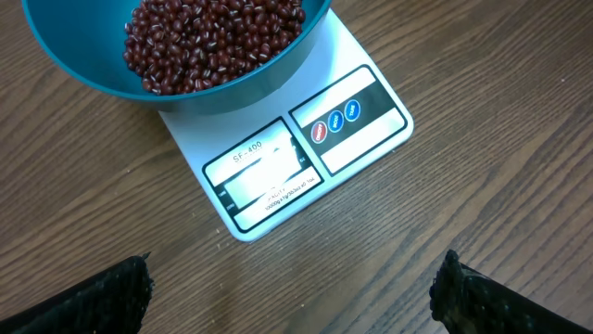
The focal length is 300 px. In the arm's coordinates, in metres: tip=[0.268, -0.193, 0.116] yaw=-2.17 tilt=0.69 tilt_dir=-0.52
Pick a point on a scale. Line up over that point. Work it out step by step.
Scale: pixel (272, 152)
Spot straight below the gripper: (307, 255)
Offset right in the picture ≈ -0.024 m
Offset up in the picture ≈ 0.070 m
Picture right, in the arm's axes = (cos(yaw), sin(yaw)) = (cos(-2.17), sin(-2.17)) = (-0.564, -0.826)
Picture up, in the arm's axes = (-sin(yaw), cos(yaw)) = (0.826, -0.564)
Move = offset right × picture right + offset up × picture up = -0.024 × (-0.564, -0.826) + 0.070 × (0.826, -0.564) = (0.071, -0.020) m
Target = tip + move = (0.268, -0.193) + (0.071, -0.020) = (0.339, -0.213) m
Distance to move = √(0.071² + (-0.020)²) = 0.074 m
Lined up before moving (within 0.02 m)? 0.074 ≥ 0.02, so no
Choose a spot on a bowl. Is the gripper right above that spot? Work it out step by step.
Bowl: pixel (77, 27)
Spot straight below the gripper: (307, 255)
Offset right in the picture ≈ -0.133 m
Offset up in the picture ≈ 0.129 m
Picture right, in the arm's axes = (cos(yaw), sin(yaw)) = (cos(-2.17), sin(-2.17)) = (-0.564, -0.826)
Picture up, in the arm's axes = (-sin(yaw), cos(yaw)) = (0.826, -0.564)
Move = offset right × picture right + offset up × picture up = -0.133 × (-0.564, -0.826) + 0.129 × (0.826, -0.564) = (0.182, 0.037) m
Target = tip + move = (0.268, -0.193) + (0.182, 0.037) = (0.450, -0.156) m
Distance to move = √(0.182² + 0.037²) = 0.186 m
Lined up (within 0.02 m)? 0.186 ≥ 0.02, so no
